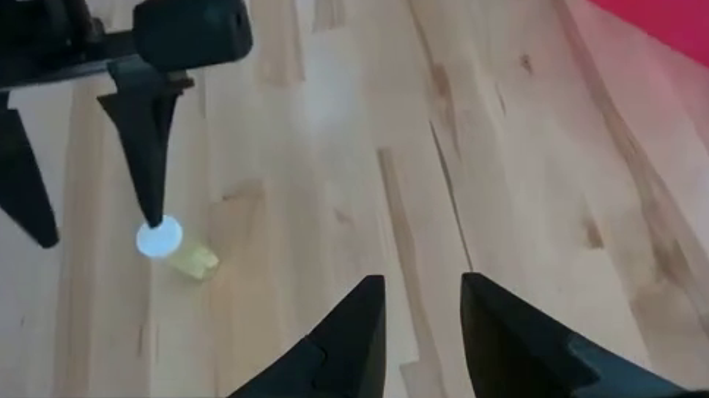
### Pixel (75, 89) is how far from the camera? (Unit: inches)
Around 17.6 inches

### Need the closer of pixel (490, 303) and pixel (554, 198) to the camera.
Pixel (490, 303)

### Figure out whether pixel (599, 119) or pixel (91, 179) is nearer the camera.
Pixel (599, 119)

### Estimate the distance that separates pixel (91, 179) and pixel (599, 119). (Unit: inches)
Around 15.5 inches

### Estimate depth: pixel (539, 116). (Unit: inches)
Around 13.5 inches

